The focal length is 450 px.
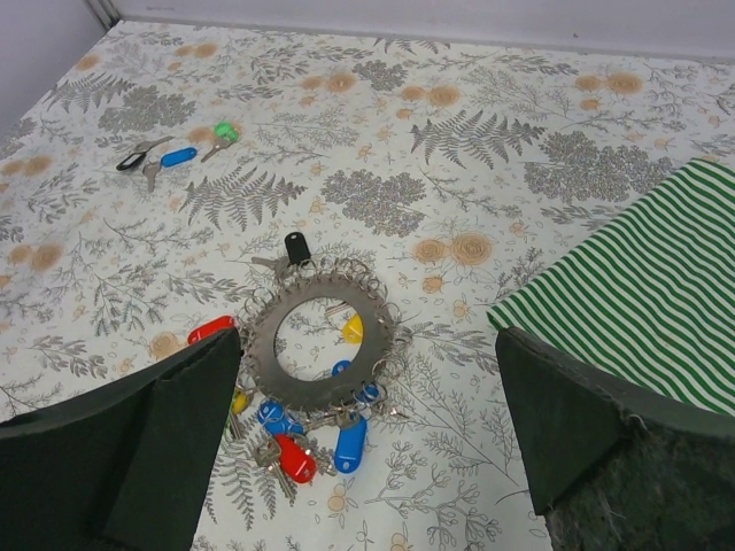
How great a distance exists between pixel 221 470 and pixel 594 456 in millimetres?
359

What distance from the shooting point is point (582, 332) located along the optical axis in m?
0.38

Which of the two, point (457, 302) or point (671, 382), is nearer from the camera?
point (671, 382)

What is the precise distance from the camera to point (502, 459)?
34.9cm

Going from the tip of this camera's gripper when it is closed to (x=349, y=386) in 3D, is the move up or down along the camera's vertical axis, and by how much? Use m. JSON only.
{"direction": "down", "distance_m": 0.072}

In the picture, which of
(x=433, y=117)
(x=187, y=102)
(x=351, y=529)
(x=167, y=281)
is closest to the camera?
(x=351, y=529)

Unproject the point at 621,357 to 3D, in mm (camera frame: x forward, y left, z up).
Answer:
(364, -204, -63)

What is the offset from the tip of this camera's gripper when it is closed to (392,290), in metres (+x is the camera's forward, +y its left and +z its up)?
(0.291, -0.021, 0.008)

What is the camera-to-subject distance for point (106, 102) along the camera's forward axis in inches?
26.81

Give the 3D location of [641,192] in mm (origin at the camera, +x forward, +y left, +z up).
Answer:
(455, -276, 90)

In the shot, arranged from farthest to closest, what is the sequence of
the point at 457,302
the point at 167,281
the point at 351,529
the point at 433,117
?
the point at 433,117 > the point at 167,281 > the point at 457,302 > the point at 351,529

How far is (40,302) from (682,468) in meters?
0.60

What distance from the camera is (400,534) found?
334mm

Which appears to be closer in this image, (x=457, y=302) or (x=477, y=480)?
(x=477, y=480)

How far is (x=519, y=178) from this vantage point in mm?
487

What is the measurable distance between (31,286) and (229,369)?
1.682 ft

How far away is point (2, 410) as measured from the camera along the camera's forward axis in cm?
43.6

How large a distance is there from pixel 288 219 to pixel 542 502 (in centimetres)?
43.4

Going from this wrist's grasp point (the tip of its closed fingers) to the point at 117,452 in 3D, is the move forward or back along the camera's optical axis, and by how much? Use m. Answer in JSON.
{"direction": "back", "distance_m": 0.071}

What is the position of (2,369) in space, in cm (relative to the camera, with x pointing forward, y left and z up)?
(46.1, 38.3, -9.2)

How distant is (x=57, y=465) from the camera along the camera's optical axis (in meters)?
0.06

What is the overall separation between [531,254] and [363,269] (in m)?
0.17

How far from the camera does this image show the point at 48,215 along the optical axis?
0.57 metres

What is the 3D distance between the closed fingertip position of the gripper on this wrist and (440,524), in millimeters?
251

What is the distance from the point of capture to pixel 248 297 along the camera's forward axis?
0.46m

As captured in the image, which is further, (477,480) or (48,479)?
(477,480)

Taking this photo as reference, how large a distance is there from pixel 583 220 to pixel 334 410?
0.30 meters
